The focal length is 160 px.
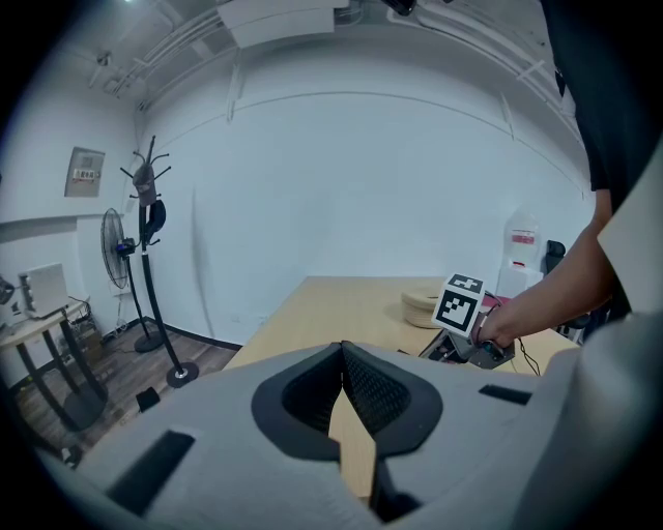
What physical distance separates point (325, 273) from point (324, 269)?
1.15 inches

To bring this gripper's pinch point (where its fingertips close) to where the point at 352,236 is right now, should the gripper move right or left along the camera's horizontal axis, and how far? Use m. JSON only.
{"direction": "right", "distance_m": 0.101}

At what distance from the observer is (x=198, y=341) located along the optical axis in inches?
48.21

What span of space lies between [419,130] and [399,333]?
1.290m

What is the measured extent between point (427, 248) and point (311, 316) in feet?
2.917

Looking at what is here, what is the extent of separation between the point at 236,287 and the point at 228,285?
0.266 ft

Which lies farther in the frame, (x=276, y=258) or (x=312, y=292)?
(x=276, y=258)

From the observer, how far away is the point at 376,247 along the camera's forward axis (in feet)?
3.270

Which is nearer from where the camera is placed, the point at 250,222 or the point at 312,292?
the point at 312,292

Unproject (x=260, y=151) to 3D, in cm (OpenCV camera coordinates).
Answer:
(-53.2, -80.3, 90.3)

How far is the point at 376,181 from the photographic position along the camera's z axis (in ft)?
3.015

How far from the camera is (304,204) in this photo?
96.6 cm

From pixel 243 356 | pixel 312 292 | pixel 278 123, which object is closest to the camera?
pixel 243 356

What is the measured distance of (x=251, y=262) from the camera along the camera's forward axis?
105.4 centimetres

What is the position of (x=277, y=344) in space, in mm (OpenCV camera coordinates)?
(-152, 207, 367)

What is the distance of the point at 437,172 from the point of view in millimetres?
879

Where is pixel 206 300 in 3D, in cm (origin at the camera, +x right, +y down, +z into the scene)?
(-113.9, 31.8, 113.5)

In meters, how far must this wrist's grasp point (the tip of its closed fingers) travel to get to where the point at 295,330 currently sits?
0.376

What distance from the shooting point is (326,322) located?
1.588 ft

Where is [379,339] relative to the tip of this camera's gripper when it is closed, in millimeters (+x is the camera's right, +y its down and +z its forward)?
(112, 150, 286)

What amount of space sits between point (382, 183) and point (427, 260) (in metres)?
0.596

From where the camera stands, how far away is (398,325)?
457 millimetres

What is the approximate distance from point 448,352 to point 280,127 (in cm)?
142.9

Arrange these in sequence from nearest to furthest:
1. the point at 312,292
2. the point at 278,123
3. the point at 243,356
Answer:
the point at 243,356, the point at 312,292, the point at 278,123

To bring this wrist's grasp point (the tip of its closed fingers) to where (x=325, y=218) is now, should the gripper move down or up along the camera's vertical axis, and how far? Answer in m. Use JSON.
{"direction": "up", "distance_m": 0.348}

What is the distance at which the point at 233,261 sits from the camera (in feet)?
3.473

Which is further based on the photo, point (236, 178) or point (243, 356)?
point (236, 178)
